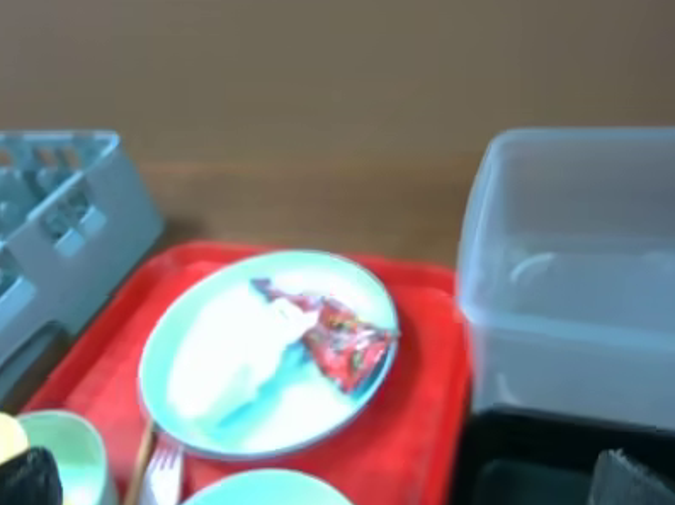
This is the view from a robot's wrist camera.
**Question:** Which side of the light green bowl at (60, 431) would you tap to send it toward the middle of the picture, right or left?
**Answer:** left

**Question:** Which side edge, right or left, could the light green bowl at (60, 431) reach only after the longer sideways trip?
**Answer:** right

